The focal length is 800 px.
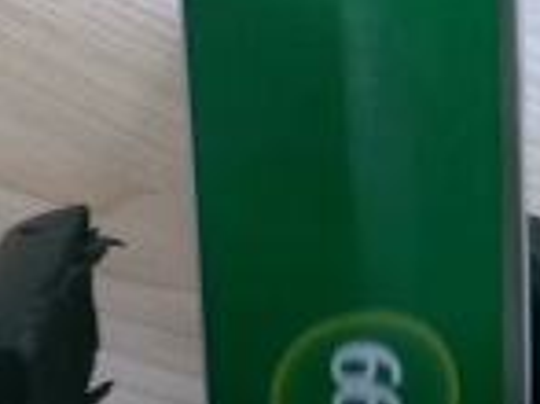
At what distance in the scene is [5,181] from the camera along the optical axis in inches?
8.07

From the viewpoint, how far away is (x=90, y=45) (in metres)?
0.201

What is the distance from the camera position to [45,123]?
20.3cm

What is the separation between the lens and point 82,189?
0.677 feet

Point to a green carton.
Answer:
[354, 240]

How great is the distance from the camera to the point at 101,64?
7.93 inches
